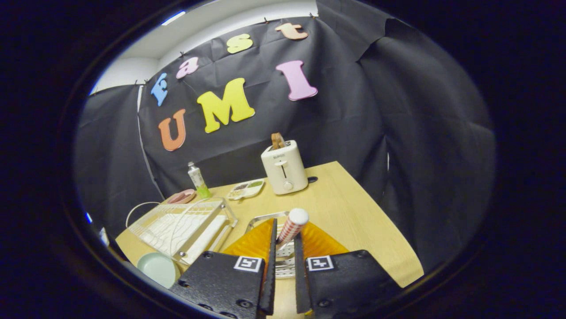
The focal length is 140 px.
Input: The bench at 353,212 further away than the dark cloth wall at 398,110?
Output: no
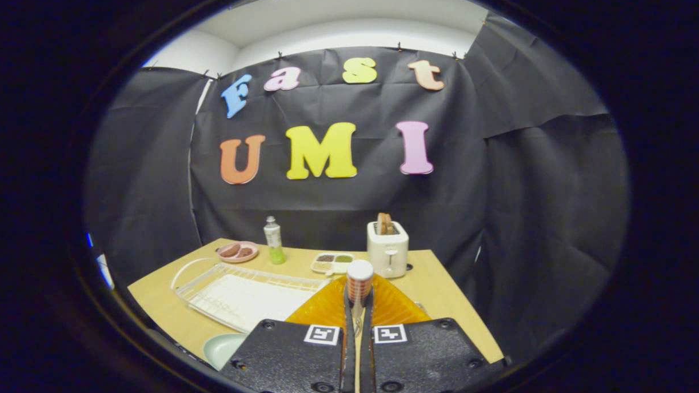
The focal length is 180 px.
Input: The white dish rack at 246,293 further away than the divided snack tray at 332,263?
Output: no
